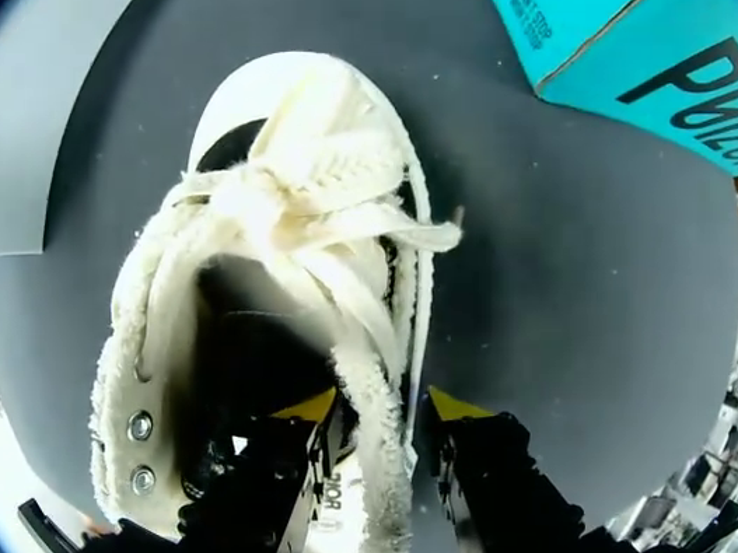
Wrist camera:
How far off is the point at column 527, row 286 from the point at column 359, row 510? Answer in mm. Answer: 142mm
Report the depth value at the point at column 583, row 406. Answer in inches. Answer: 5.5in
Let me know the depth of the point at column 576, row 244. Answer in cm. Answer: 13.6cm
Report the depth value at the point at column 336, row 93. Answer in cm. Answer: 6.5cm
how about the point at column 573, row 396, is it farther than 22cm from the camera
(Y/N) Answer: N
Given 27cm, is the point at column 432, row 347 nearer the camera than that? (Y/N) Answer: Y
